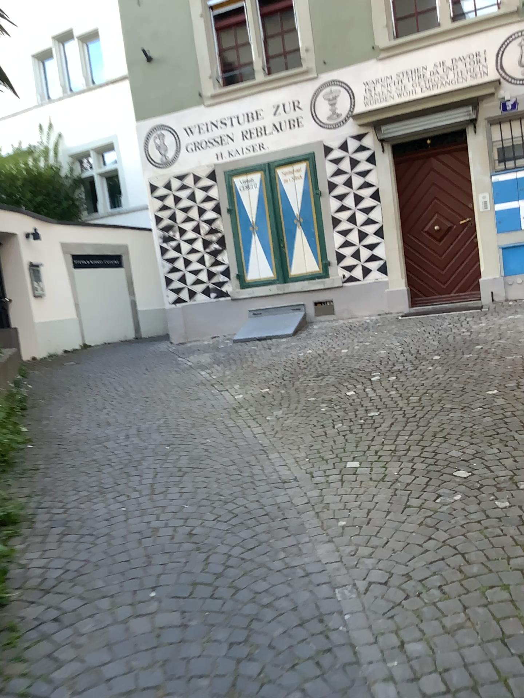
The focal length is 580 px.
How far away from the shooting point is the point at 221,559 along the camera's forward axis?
2.46 metres

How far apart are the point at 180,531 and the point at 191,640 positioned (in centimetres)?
81

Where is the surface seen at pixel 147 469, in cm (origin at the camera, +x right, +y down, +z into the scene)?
(-71, 80, 362)

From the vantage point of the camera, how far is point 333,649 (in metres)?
1.87

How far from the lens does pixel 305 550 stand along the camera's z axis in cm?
248

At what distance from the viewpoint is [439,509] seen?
2646 mm

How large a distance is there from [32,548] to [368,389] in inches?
120

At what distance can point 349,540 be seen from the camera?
2.53m

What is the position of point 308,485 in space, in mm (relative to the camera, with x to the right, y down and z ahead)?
(261, 789, 3180)

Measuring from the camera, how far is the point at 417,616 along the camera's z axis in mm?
1962

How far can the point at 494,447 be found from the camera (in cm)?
322

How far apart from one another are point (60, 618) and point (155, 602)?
341 millimetres

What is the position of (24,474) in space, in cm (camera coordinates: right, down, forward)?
(-148, 83, 364)

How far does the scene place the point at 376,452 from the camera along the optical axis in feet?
11.4

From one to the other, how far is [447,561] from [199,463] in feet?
5.96

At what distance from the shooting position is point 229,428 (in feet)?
14.6
